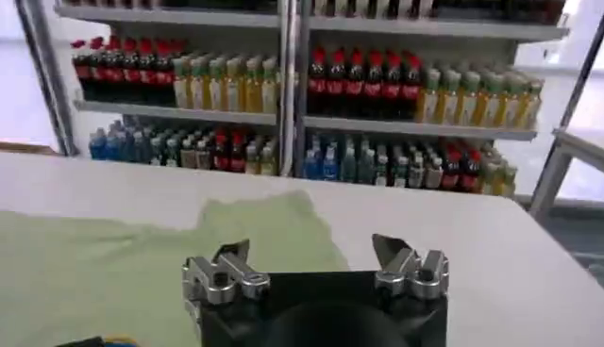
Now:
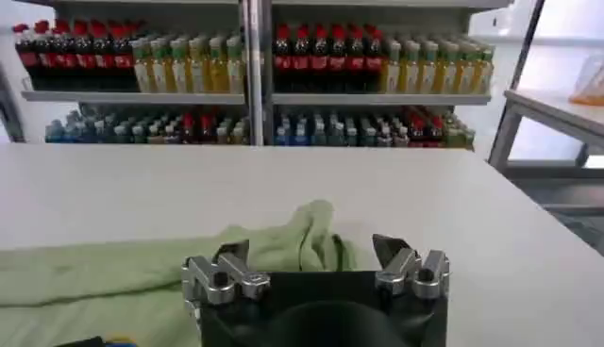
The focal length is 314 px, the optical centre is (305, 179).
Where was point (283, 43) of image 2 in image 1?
[319, 67]
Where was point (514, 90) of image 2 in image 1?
[565, 129]
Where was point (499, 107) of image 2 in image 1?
[546, 144]
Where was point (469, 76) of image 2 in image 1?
[513, 110]
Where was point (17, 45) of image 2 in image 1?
[74, 59]
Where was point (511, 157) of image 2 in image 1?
[558, 197]
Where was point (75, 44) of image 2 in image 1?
[124, 60]
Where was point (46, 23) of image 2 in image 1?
[101, 39]
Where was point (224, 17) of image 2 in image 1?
[264, 39]
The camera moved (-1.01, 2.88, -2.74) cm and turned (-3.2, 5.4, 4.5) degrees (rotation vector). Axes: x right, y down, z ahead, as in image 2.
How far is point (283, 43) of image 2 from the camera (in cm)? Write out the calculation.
Same point in image 1: (319, 67)
Lens distortion: small
Corrected for the turn = (319, 67) rotated by (3.2, -5.4, -4.5) degrees = (280, 47)
Disparity in y = 47 - 43 = 4 px, too small to triangulate
Estimated depth ≈ 118.3 cm
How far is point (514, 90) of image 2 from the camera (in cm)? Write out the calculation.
Same point in image 1: (565, 129)
Lens distortion: small
Corrected for the turn = (565, 129) rotated by (3.2, -5.4, -4.5) degrees = (516, 97)
Disparity in y = 97 - 90 = 7 px, too small to triangulate
Estimated depth ≈ 111.0 cm
